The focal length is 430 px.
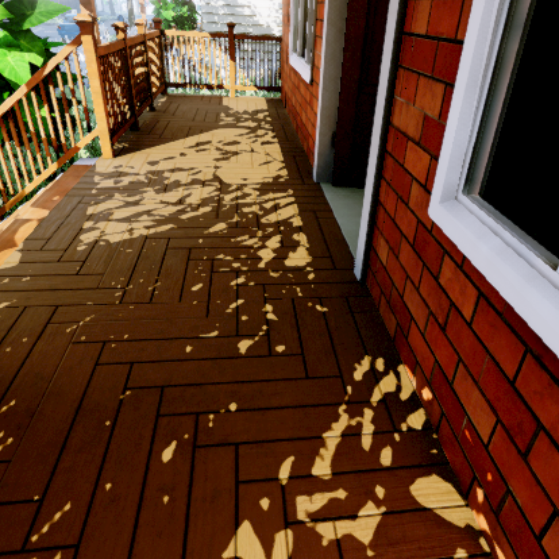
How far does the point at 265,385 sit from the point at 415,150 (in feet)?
3.64

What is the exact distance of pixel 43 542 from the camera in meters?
1.26

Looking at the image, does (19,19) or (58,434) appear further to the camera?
(19,19)

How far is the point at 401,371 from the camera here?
1.83 metres

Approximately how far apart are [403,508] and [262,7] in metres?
15.3

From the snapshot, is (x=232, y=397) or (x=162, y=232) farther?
(x=162, y=232)

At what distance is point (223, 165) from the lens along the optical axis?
4.09 meters

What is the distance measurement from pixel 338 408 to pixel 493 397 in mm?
626

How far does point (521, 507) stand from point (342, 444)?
0.60 meters

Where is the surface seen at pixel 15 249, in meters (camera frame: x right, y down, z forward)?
(-1.58, -0.19, 2.72)

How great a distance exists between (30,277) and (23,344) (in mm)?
579

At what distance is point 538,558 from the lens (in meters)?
1.02

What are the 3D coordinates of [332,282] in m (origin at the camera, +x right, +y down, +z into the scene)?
(0.31, 0.02, 2.41)

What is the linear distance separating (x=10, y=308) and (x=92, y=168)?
211cm

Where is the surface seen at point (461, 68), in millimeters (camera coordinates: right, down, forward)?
(546, -632, 1234)

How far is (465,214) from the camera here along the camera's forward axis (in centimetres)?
129

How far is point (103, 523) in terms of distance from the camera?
4.28 feet

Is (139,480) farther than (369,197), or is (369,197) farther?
(369,197)

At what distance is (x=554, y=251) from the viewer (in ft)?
6.30

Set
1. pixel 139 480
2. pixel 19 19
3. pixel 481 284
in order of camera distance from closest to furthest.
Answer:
pixel 481 284 → pixel 139 480 → pixel 19 19

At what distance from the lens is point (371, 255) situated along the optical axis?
2281mm

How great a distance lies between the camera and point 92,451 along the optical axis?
1.50 metres

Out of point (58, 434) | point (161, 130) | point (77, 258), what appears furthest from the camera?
point (161, 130)
